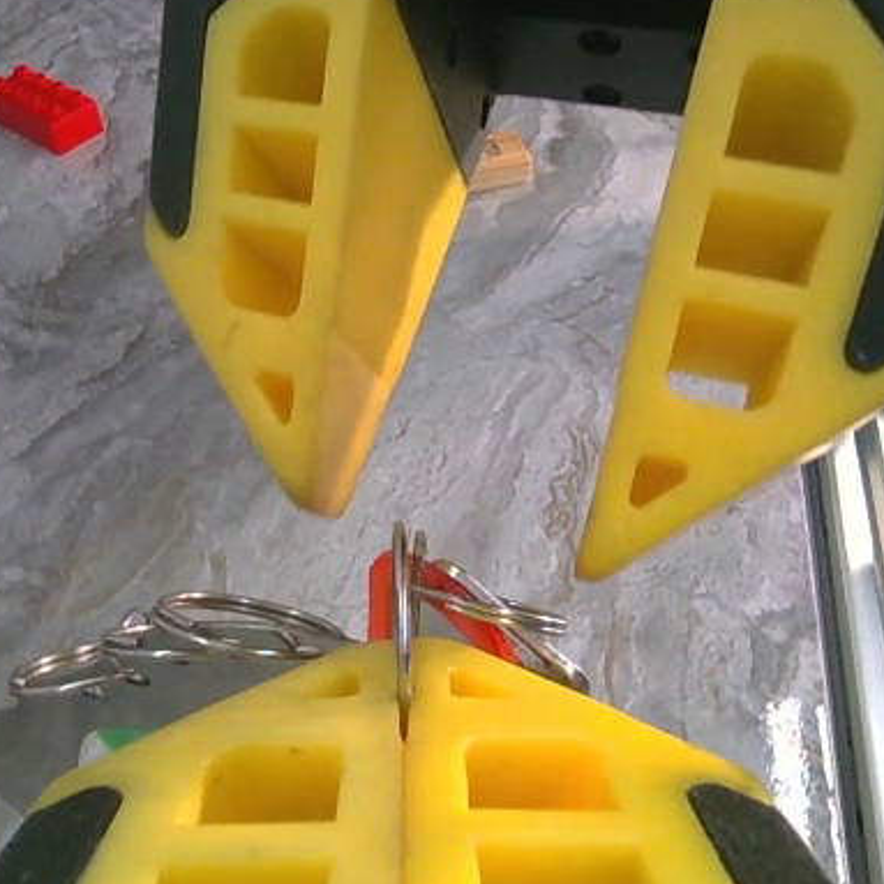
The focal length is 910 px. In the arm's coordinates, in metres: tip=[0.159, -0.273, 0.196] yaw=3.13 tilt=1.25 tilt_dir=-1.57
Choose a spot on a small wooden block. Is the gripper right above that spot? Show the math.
Small wooden block: at (504, 167)
Spot straight below the gripper: below the picture
Error right in the picture ≈ 0.046 m
Error up in the picture ≈ 0.347 m
Picture right, in the arm's axes = (cos(yaw), sin(yaw)) = (cos(3.13), sin(3.13)) = (-1.000, 0.012)
Picture up, in the arm's axes = (-sin(yaw), cos(yaw)) = (-0.012, -1.000)
Move = error right × picture right + error up × picture up = 0.046 × (-1.000, 0.012) + 0.347 × (-0.012, -1.000) = (-0.050, -0.346) m
Goal = tip + move = (0.159, -0.273) + (-0.050, -0.346) = (0.109, -0.619) m
Distance to move = √((-0.050)² + (-0.346)²) = 0.350 m
Lined up (within 0.02 m)? 0.350 ≥ 0.02, so no
